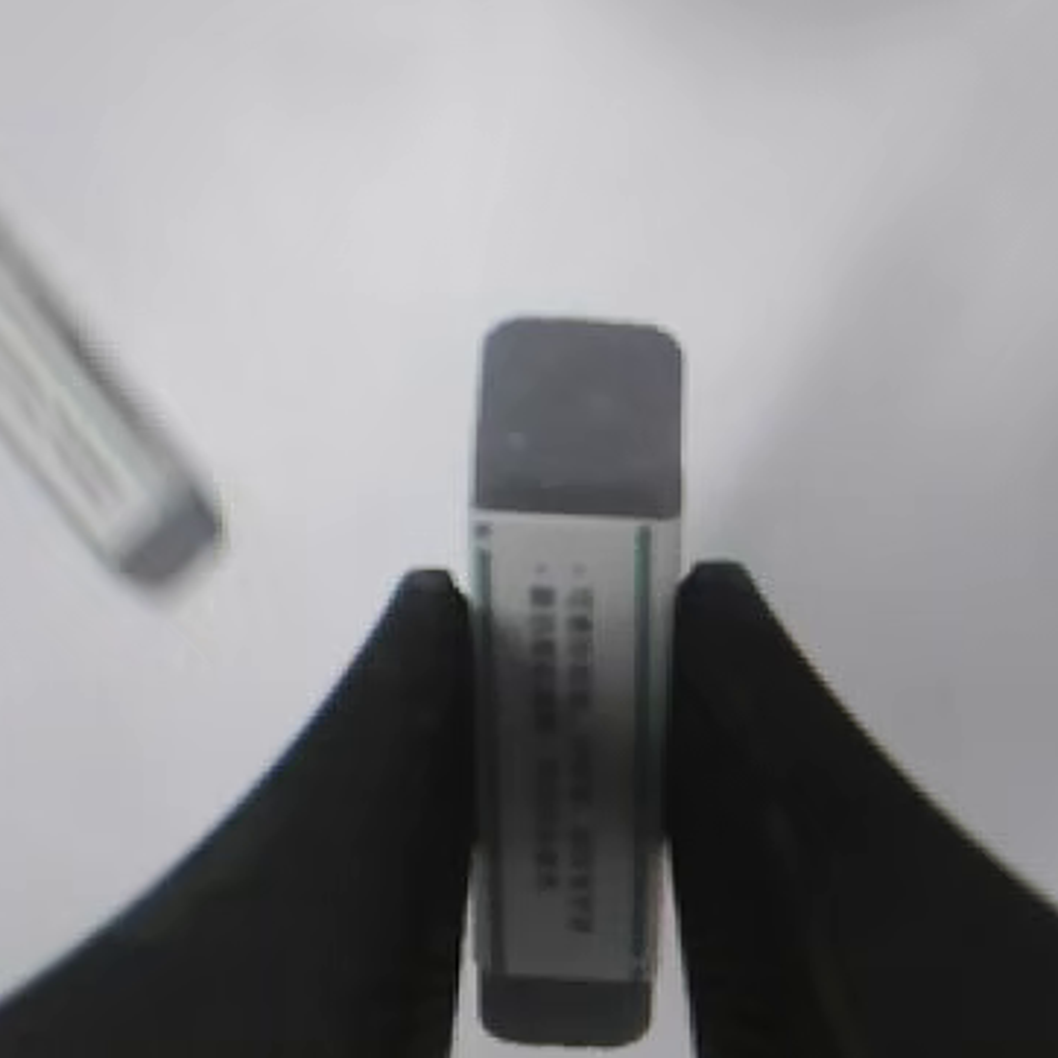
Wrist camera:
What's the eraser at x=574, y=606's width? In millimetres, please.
It's about 14 millimetres across.
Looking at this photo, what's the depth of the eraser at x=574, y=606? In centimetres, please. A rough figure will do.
It's 10 centimetres away.
